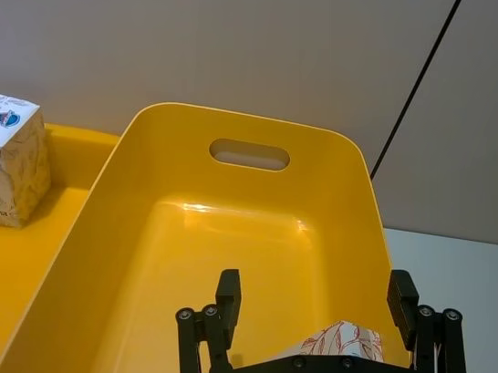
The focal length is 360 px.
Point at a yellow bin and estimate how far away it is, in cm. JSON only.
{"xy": [203, 191], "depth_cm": 38.8}
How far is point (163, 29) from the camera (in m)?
0.28
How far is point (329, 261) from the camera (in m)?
0.36
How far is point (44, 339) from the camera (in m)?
0.19
